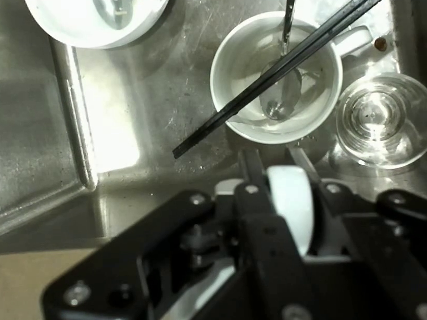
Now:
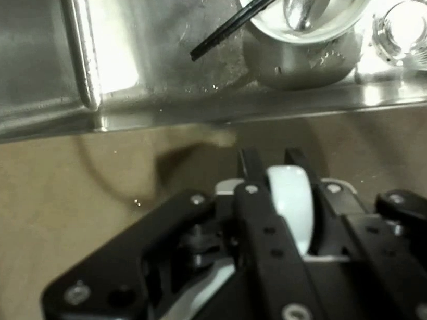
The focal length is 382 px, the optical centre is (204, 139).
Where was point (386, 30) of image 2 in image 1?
[354, 116]
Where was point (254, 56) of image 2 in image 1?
[237, 139]
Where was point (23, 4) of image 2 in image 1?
[24, 104]
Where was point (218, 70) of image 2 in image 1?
[204, 152]
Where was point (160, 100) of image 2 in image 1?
[152, 180]
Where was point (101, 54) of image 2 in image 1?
[97, 137]
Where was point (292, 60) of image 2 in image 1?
hidden
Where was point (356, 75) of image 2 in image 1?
[331, 157]
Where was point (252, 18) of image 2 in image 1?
[227, 122]
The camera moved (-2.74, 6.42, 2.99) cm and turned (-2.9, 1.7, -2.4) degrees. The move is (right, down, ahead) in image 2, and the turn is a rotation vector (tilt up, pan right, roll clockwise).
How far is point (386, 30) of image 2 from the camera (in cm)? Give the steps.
In image 1: (354, 116)
Lens distortion: small
Without the rotation = (354, 116) rotated by (2.9, -1.7, 2.4) degrees = (343, 103)
Parallax in y = 103 - 30 = 73 px
Pixels from centre = 103 - 139 = -36 px
Depth = (focal length * move down - pixels from centre * move ahead) / parallax = (382 * 6.42 - (-36) * 2.99) / 73 = (2452.44 - (-107.64)) / 73 = 2560.08 / 73 = 35.1 cm
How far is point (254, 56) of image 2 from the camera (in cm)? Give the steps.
In image 1: (237, 139)
Lens distortion: small
Without the rotation = (237, 139) rotated by (2.9, -1.7, 2.4) degrees = (226, 121)
Parallax in y = 121 - 56 = 65 px
Pixels from centre = 121 - 139 = -18 px
Depth = (focal length * move down - pixels from centre * move ahead) / parallax = (382 * 6.42 - (-18) * 2.99) / 65 = (2452.44 - (-53.82)) / 65 = 2506.26 / 65 = 38.6 cm
